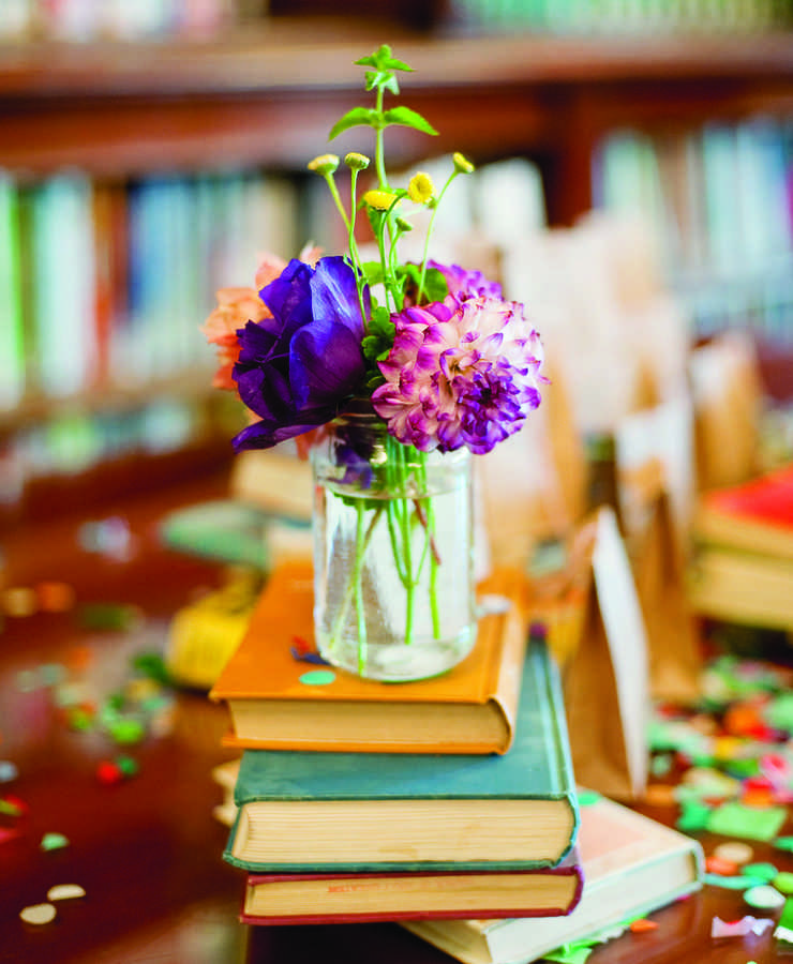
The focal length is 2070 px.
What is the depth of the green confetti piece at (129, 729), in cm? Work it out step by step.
Edges: (109, 731), (145, 732)
Real size ≈ 2.0 cm
Apparent size = sqrt((145 - 109)^2 + (732 - 731)^2) = 36 px
Distance = focal length * real size / apparent size = 2070 * 2.0 / 36 = 115.0 cm
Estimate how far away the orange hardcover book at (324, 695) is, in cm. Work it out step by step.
Edges: (217, 679), (519, 691)
Real size ≈ 14.0 cm
Apparent size = sqrt((519 - 217)^2 + (691 - 679)^2) = 302 px
Distance = focal length * real size / apparent size = 2070 * 14.0 / 302 = 96.0 cm
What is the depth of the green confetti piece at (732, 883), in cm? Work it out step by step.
Edges: (704, 880), (768, 882)
Real size ≈ 3.1 cm
Apparent size = sqrt((768 - 704)^2 + (882 - 880)^2) = 64 px
Distance = focal length * real size / apparent size = 2070 * 3.1 / 64 = 100.3 cm
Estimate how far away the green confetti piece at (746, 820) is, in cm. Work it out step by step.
Edges: (708, 817), (782, 825)
Real size ≈ 3.8 cm
Apparent size = sqrt((782 - 708)^2 + (825 - 817)^2) = 74 px
Distance = focal length * real size / apparent size = 2070 * 3.8 / 74 = 106.3 cm
